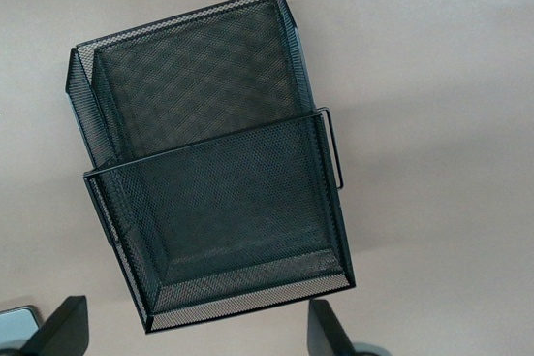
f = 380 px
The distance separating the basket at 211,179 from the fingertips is 37.6 centimetres.
